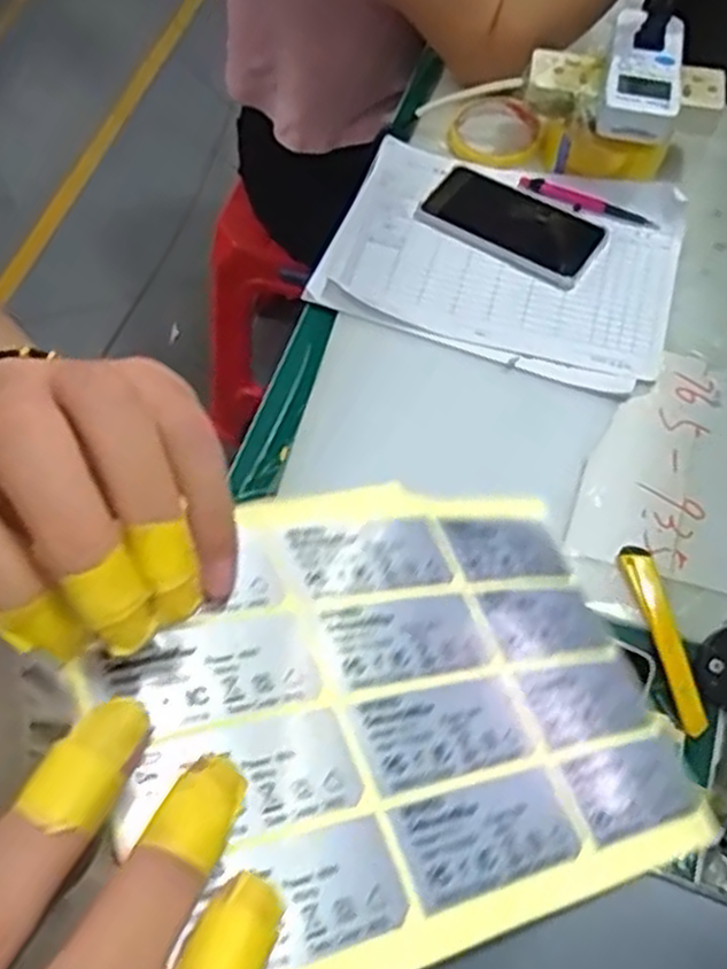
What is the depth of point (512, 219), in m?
0.791
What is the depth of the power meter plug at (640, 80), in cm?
73.4
